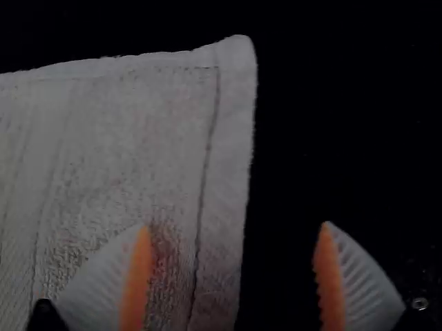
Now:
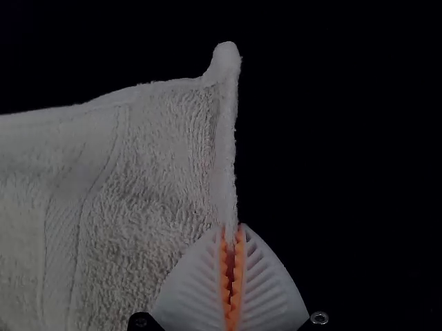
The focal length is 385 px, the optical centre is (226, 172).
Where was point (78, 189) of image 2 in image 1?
out of view
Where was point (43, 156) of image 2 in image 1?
out of view
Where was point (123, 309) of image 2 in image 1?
out of view
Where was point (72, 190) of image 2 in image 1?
out of view
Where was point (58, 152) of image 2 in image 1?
out of view
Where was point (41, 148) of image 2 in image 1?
out of view
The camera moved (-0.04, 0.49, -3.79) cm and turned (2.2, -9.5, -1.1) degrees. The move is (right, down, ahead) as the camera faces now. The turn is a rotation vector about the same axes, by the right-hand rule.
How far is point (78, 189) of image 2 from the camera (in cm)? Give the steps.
Match in image 1: out of view, so can't triangulate
Depth ≈ 15.1 cm
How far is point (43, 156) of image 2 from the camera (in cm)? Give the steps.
Match in image 1: out of view, so can't triangulate
Depth ≈ 15.5 cm
